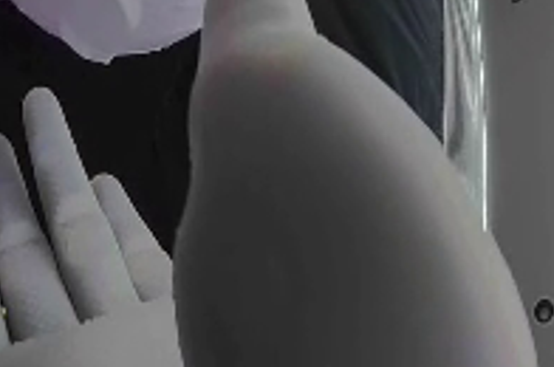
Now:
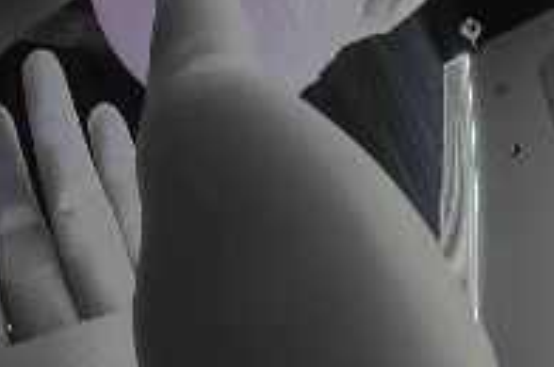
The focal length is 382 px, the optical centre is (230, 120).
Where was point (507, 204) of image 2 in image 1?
[512, 53]
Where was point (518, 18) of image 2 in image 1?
out of view
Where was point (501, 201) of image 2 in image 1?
[506, 50]
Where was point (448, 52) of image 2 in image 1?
out of view
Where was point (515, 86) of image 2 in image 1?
out of view
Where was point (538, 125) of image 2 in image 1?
out of view
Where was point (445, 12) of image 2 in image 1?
out of view
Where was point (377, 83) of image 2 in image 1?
out of view
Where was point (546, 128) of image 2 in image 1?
out of view
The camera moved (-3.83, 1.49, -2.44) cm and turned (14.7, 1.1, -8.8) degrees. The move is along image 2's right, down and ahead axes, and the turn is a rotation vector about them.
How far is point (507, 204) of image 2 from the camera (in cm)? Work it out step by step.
In image 1: (512, 53)
Lens distortion: too large to triangulate
Depth ≈ 163.8 cm
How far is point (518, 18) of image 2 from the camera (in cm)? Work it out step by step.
In image 1: out of view, so can't triangulate
Depth ≈ 238.2 cm
